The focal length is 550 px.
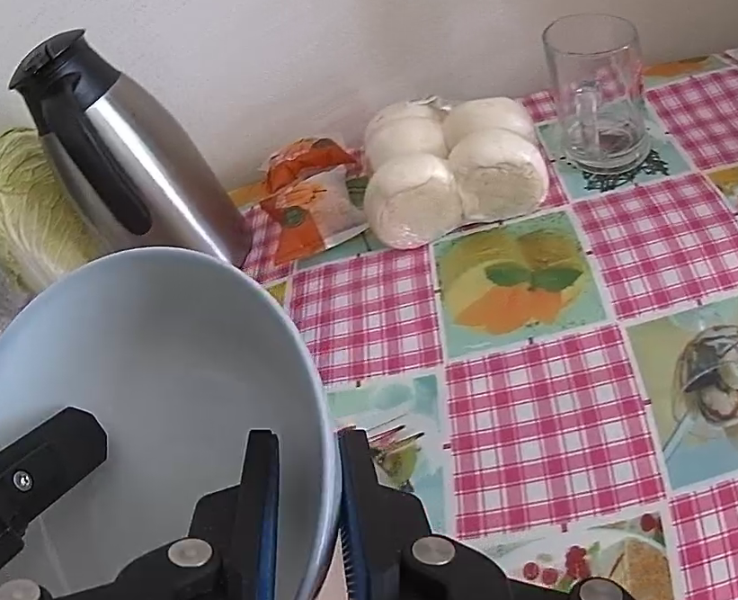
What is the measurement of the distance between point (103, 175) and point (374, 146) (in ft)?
0.73

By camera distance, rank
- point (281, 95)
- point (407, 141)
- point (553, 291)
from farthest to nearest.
1. point (281, 95)
2. point (407, 141)
3. point (553, 291)

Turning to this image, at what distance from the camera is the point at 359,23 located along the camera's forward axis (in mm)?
524

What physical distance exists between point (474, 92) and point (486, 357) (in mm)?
352

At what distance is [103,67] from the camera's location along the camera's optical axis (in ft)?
1.29

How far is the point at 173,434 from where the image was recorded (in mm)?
140

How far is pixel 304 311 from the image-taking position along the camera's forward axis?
451mm

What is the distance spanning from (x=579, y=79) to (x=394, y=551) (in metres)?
0.39

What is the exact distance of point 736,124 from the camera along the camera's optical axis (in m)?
0.41

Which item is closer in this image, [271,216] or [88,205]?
[88,205]

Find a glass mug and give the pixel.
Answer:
(595, 101)

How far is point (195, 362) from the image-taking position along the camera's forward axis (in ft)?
0.47

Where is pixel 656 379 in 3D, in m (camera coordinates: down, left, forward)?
(0.048, -0.181, 0.310)

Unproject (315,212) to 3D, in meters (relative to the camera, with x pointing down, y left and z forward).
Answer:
(-0.075, 0.045, 0.469)

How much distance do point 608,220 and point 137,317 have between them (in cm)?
36.4

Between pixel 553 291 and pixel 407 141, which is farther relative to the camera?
pixel 407 141

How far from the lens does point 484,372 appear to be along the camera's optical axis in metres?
0.36

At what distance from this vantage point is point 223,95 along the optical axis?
0.57 meters
